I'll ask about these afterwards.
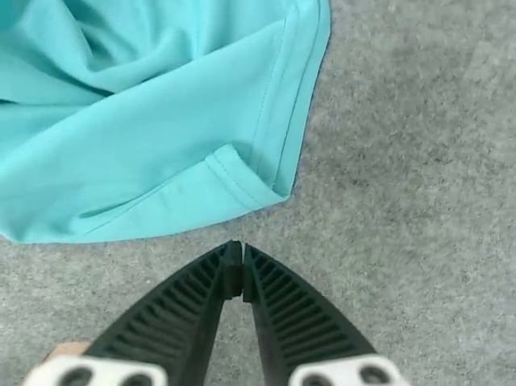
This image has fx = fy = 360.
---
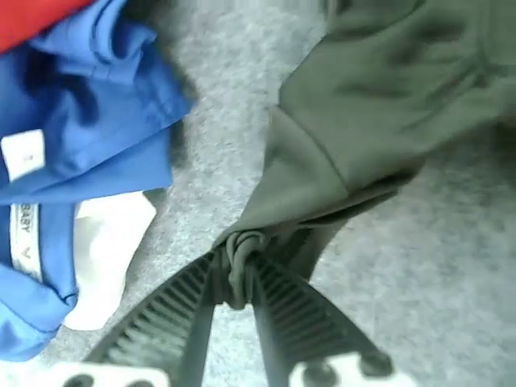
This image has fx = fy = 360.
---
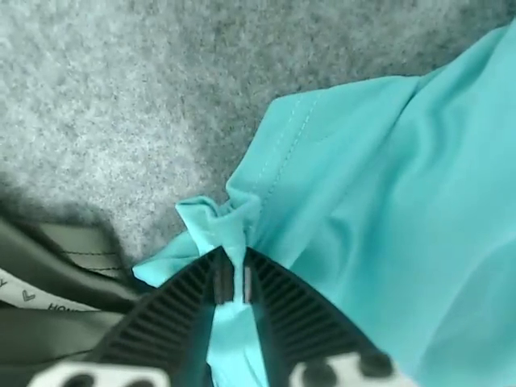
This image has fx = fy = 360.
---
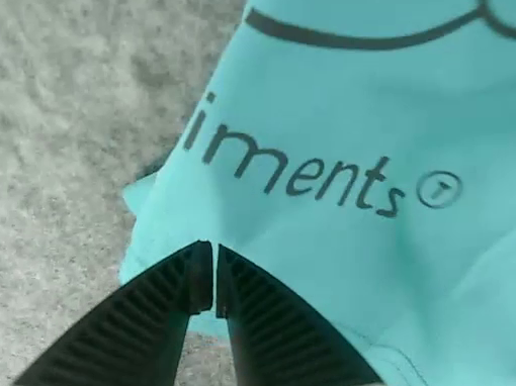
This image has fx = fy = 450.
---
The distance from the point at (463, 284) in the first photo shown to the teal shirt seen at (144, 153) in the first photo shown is 22 cm.
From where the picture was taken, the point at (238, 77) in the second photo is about 17 cm away.
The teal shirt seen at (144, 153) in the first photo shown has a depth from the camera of 20 cm.
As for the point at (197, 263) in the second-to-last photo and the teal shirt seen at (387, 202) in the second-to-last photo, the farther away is the teal shirt seen at (387, 202) in the second-to-last photo.
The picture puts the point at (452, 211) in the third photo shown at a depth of 14 cm.
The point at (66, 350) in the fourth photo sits 9 cm from the camera.
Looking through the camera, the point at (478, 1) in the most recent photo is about 11 cm away.
